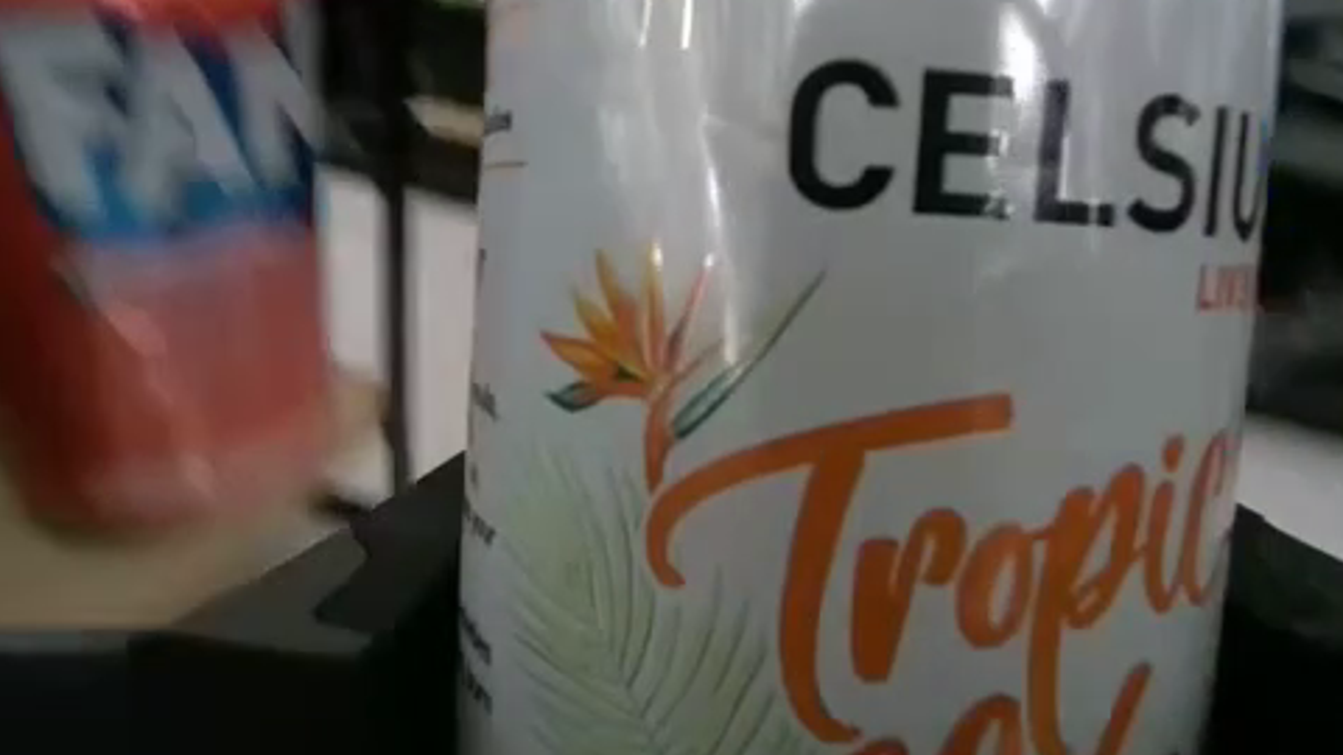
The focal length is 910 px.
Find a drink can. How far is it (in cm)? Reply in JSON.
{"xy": [882, 40], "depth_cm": 5.3}
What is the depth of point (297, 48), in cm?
16.6
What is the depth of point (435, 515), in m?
0.077
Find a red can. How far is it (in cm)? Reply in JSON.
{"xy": [107, 34], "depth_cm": 13.8}
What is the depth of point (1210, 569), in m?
0.061
